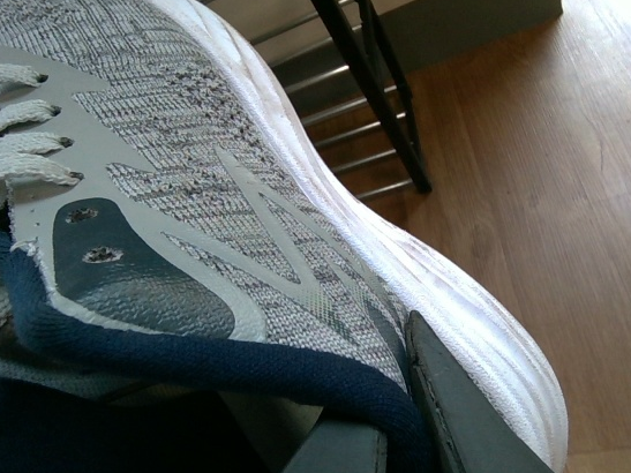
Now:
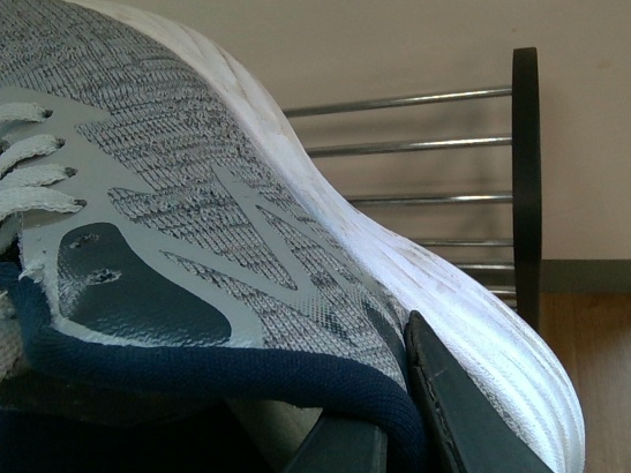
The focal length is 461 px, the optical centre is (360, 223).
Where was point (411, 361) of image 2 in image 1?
on the gripper
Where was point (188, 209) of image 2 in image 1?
moved
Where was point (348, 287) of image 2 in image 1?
moved
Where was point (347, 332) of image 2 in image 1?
moved
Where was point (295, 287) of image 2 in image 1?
moved
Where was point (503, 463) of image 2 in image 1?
on the gripper
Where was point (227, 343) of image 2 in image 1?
on the gripper
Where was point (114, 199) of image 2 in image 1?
moved
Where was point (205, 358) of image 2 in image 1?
on the gripper
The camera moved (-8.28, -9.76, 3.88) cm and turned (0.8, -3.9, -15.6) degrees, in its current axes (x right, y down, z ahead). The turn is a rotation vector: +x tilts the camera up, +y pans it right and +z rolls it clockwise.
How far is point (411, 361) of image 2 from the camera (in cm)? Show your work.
In image 1: it moves with the camera, so can't triangulate
Estimated depth ≈ 8.1 cm
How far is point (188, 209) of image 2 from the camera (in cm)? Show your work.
In image 1: it moved, so can't triangulate
Estimated depth ≈ 9.1 cm
